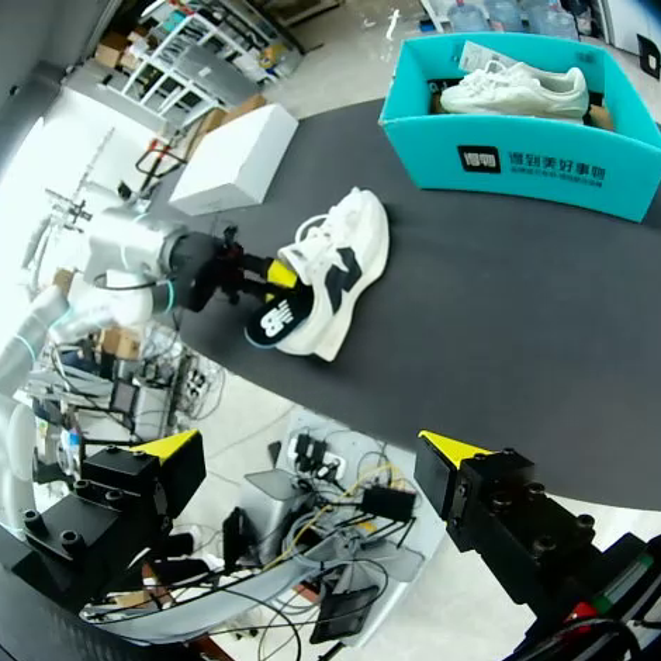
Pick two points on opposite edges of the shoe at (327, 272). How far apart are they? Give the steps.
True span ≈ 13.3 cm
Edges: (284, 248), (361, 291)
Apparent span = √((361 - 284)² + (291 - 248)²) = 88 px
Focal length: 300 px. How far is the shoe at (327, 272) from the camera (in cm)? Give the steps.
Depth = focal length · true span / apparent span = 300 · 13.3 / 88 = 45.3 cm
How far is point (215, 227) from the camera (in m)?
0.783
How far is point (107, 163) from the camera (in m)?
3.160
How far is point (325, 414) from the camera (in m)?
0.456
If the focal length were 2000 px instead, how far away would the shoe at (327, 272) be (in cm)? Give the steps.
Depth = focal length · true span / apparent span = 2000 · 13.3 / 88 = 302.3 cm
